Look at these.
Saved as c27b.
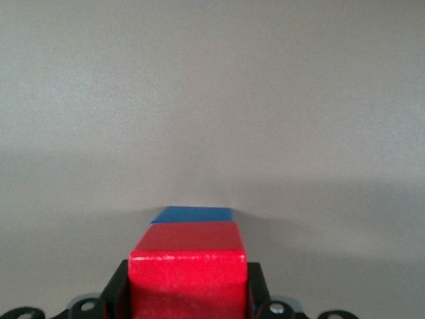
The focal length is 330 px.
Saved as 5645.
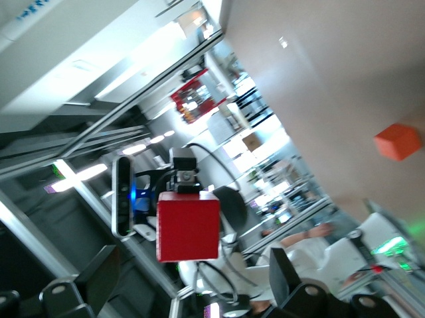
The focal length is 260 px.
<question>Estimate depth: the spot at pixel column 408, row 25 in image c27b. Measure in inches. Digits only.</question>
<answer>9</answer>
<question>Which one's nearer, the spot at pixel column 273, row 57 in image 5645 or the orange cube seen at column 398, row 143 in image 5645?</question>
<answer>orange cube seen at column 398, row 143 in image 5645</answer>
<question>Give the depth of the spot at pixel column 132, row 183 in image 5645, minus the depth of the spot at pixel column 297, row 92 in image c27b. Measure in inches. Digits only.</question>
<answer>7</answer>
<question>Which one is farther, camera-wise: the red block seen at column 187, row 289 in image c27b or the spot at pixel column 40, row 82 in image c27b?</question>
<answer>spot at pixel column 40, row 82 in image c27b</answer>
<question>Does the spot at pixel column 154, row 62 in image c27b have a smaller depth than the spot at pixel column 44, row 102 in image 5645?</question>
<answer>Yes.</answer>
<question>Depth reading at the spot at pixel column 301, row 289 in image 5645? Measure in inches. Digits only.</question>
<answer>4</answer>
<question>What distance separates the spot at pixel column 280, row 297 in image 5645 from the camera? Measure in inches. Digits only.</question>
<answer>5</answer>
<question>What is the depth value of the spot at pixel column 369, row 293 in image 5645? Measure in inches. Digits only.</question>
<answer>51</answer>
